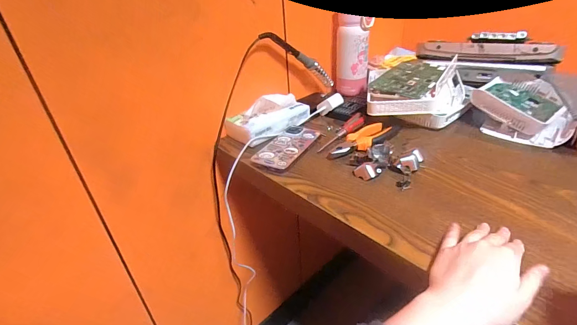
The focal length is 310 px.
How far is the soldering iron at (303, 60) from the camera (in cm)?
63.5
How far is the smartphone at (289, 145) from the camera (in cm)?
53.7
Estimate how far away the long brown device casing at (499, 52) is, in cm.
65.1
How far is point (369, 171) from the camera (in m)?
0.450
